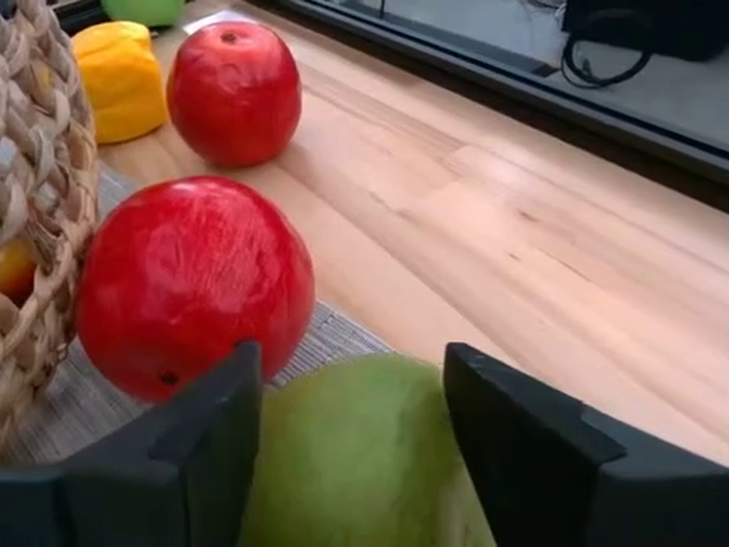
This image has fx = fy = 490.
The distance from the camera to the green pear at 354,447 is 0.09 metres.
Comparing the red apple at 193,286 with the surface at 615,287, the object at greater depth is the surface at 615,287.
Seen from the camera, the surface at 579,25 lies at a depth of 2.05 metres.
